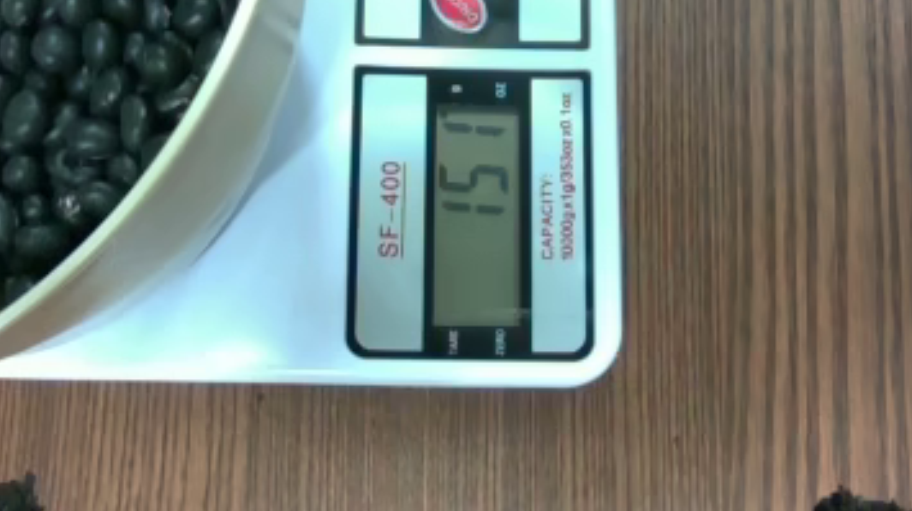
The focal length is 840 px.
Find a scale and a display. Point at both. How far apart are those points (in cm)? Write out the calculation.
Scale: pixel (409, 265), depth: about 19.0 cm
Display: pixel (479, 132), depth: about 19.5 cm
Gap in the image plane: about 3.5 cm
Depth gap = 19.5 - 19.0 = 0.5 cm
Straight-line distance = sqrt(gap in the image plane^2 + depth gap^2) = sqrt(3.5^2 + 0.5^2) = 3.5 cm
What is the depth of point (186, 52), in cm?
16.3
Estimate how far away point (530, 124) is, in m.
0.196
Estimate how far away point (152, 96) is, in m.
0.163
